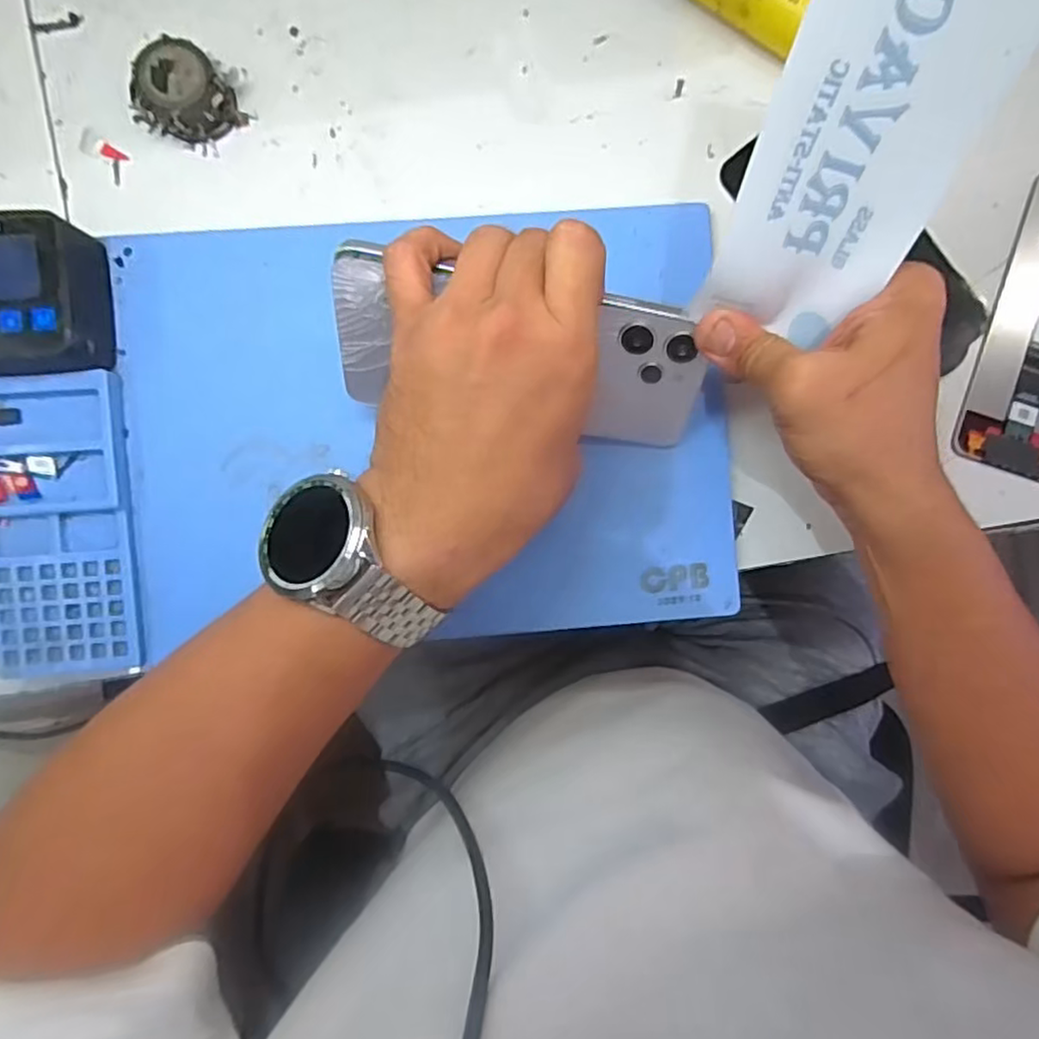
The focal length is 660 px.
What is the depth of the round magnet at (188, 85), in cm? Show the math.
Edges: (129, 92), (237, 92)
True size ~ 5.5 cm
Apparent size = 237 - 129 = 108 px
Distance = focal length * true size / apparent size = 660 * 5.5 / 108 = 33.6 cm
